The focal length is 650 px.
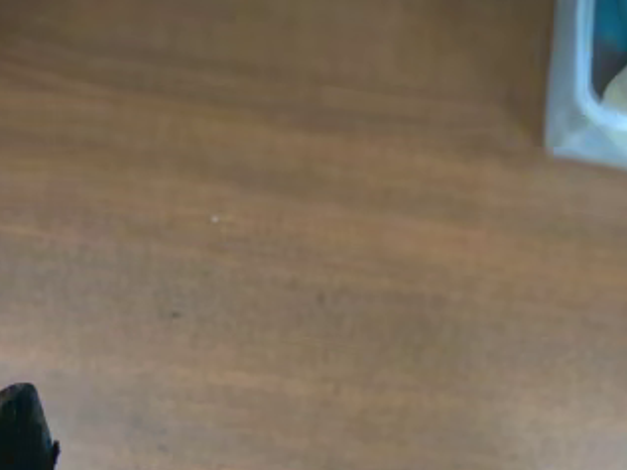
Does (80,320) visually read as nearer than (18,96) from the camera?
Yes

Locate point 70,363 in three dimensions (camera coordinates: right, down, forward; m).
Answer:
(-0.147, 0.078, 0.411)

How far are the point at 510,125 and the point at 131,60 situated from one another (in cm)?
26.6

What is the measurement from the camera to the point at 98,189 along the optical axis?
0.432 meters

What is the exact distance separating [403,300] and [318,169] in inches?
4.04

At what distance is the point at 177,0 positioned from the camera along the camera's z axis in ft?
1.501

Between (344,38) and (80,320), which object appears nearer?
(80,320)

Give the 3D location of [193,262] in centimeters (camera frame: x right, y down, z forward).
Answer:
(-7.5, 1.7, 42.0)

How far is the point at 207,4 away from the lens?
0.456 meters

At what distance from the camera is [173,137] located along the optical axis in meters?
0.437

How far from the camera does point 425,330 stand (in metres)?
0.408

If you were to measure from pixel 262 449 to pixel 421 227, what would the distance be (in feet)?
0.551

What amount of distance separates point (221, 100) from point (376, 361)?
7.96 inches

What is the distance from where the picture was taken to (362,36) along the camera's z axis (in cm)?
44.8

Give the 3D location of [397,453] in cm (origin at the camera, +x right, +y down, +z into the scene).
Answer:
(5.1, 13.1, 39.4)

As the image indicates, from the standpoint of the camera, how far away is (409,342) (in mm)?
406

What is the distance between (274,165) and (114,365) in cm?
15.9

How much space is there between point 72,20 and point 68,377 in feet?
0.796

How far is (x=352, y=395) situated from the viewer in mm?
401

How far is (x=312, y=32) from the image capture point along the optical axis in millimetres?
450

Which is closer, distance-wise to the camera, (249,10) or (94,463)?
(94,463)
